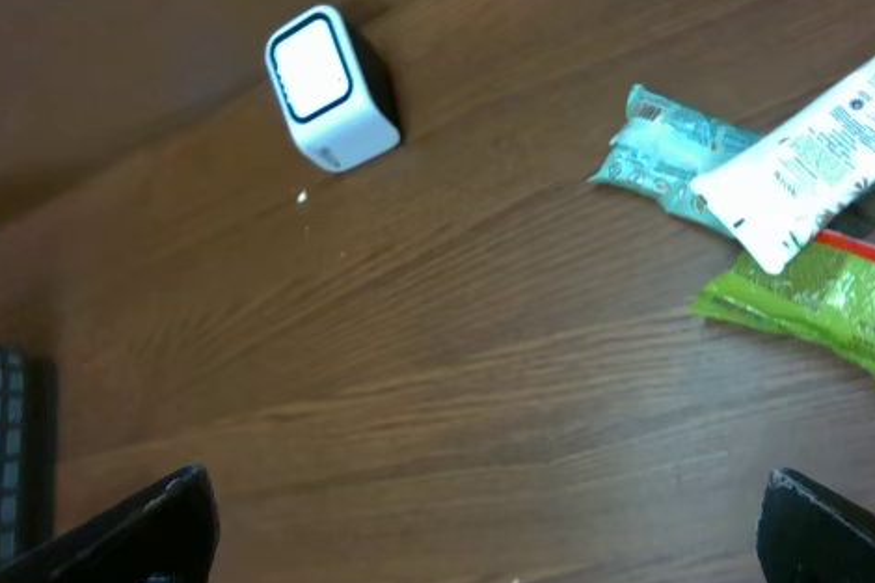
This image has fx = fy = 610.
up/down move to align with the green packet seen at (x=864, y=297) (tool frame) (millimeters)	77 down
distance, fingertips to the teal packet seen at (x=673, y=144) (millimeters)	373
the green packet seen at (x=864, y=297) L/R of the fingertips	right
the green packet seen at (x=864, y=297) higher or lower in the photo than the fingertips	higher
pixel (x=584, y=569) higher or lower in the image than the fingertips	lower
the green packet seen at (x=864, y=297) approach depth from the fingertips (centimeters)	23.0
